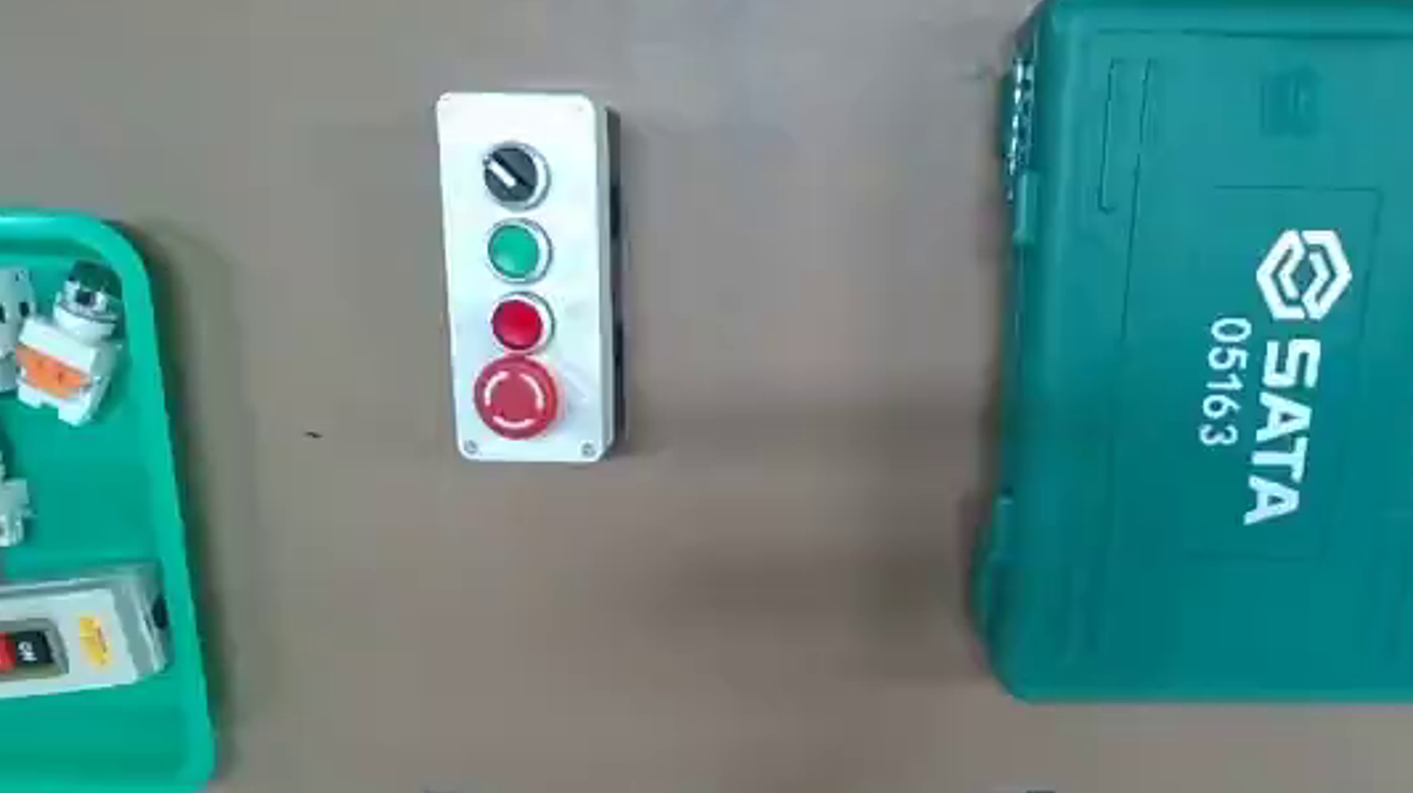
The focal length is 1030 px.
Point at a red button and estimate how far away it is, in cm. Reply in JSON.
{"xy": [515, 391], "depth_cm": 47.4}
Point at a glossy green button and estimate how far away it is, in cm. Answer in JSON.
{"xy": [515, 245], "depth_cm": 46.7}
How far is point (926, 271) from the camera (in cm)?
54.2
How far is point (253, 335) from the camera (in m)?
0.551
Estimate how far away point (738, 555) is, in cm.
58.7
